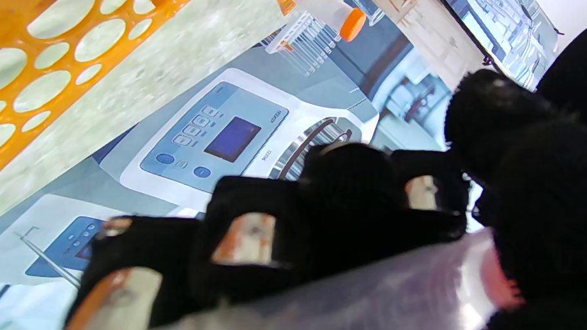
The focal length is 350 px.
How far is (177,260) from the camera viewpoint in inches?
3.06

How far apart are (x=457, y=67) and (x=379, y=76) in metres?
1.56

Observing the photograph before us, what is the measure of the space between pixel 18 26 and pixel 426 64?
1296mm

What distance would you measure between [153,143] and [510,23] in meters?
2.03

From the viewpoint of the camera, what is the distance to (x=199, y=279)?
0.233 feet

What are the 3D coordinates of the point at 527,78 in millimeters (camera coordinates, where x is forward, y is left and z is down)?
(1673, -1171, -434)

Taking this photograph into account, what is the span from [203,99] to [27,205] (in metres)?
0.38

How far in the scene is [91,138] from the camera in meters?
0.43

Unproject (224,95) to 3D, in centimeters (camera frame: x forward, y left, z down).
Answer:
(82.1, 15.7, -16.0)

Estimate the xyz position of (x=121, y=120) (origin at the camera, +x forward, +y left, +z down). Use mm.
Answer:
(456, 216, -56)

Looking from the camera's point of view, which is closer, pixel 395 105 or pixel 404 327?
pixel 404 327

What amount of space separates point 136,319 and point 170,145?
2.171 feet

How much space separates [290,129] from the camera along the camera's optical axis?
2.866ft

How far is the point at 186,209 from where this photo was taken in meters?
0.65

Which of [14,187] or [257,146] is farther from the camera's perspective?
[257,146]

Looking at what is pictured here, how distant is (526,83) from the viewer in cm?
164.0

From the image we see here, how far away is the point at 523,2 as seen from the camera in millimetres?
2264

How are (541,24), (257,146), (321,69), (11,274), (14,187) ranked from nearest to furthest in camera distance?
(14,187) < (11,274) < (257,146) < (321,69) < (541,24)

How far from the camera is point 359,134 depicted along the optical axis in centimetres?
101.1

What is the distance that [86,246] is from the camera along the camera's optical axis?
21.64 inches

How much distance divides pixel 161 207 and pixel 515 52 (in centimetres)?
186.1

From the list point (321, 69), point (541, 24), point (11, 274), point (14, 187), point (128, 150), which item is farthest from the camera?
point (541, 24)

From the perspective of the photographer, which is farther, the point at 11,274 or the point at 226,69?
the point at 226,69
